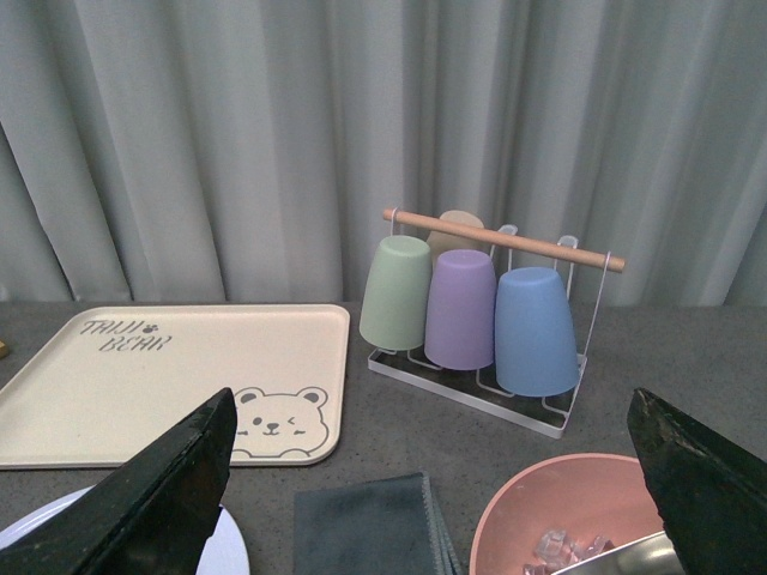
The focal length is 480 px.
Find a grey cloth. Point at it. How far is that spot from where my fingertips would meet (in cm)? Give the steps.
Where the fingertips would meet: at (421, 400), depth ≈ 10.0 cm
Grey cloth: at (376, 527), depth ≈ 38.1 cm
Ahead = object depth - fingertip depth = 38.1 - 10.0 = 28.1 cm
Right of the fingertips ≈ -1.4 cm
Down from the fingertips ≈ 16.5 cm
Total distance = √(ahead² + right² + down²) = √(28.1² + (-1.4)² + 16.5²) = 32.6 cm
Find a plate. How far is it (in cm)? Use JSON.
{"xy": [224, 554], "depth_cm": 34.9}
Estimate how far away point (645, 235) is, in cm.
65.1
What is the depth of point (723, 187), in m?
0.634
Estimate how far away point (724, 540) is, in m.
0.077
